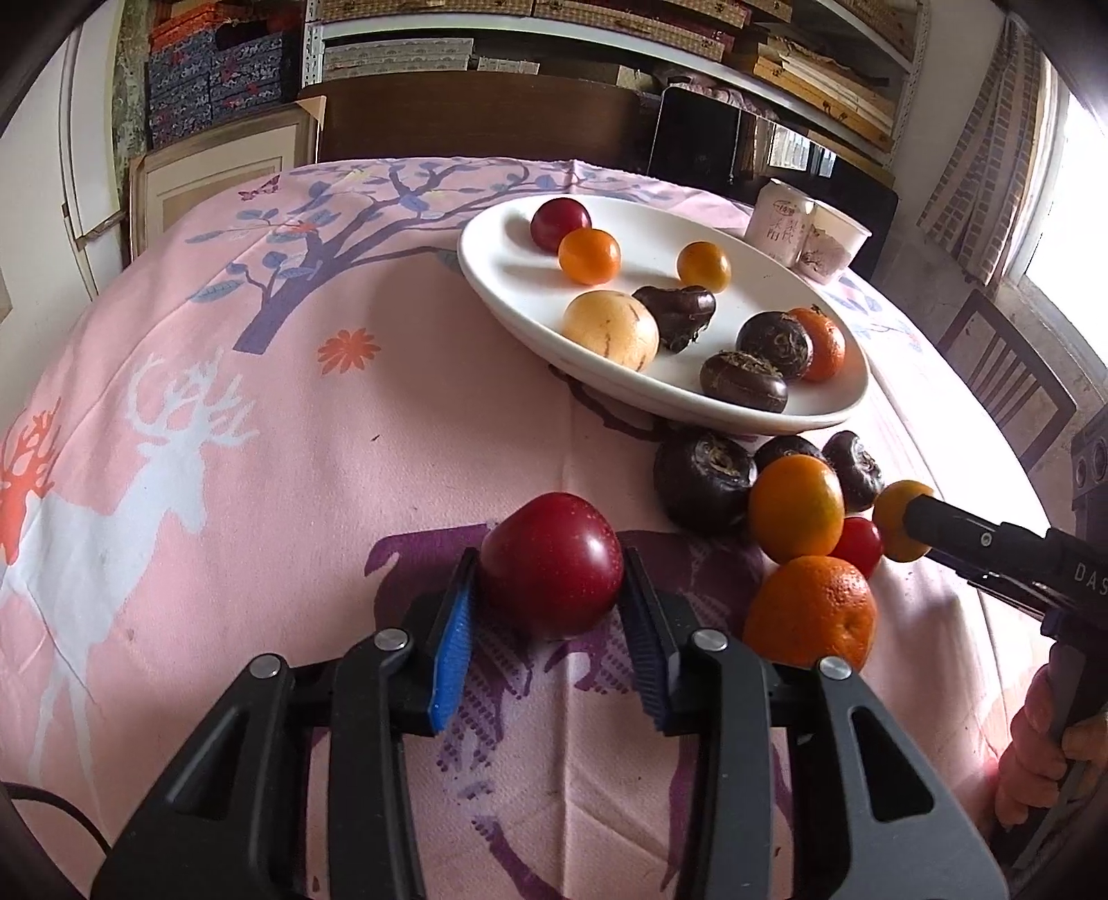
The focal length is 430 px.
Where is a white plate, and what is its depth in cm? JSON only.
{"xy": [521, 282], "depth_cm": 22.9}
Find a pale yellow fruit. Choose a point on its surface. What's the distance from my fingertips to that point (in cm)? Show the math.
Where the fingertips would meet: pixel (547, 566), depth ≈ 13.1 cm
Pale yellow fruit: pixel (609, 323), depth ≈ 16.1 cm
Ahead = object depth − fingertip depth = 16.1 − 13.1 = 3.0 cm
Right of the fingertips ≈ 2.4 cm
Down from the fingertips ≈ -8.7 cm
Total distance = √(ahead² + right² + down²) = √(3.0² + 2.4² + (-8.7)²) = 9.5 cm
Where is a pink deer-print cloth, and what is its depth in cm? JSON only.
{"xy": [271, 442], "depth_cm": 14.5}
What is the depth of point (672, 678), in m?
0.070
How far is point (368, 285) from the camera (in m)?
0.223
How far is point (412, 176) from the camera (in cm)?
37.4
